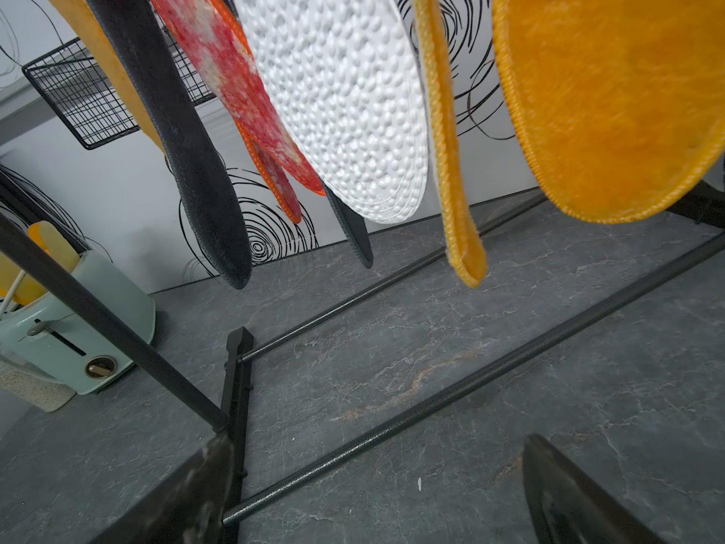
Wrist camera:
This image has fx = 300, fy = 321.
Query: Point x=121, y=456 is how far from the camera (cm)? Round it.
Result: Around 42 centimetres
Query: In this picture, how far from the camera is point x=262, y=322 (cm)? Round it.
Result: Around 51 centimetres
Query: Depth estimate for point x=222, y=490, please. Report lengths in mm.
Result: Around 90 millimetres
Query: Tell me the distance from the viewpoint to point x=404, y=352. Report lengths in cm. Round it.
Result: Around 35 centimetres
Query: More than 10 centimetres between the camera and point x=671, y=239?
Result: Yes
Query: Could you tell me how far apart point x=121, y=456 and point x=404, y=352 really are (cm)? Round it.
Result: Around 40 centimetres
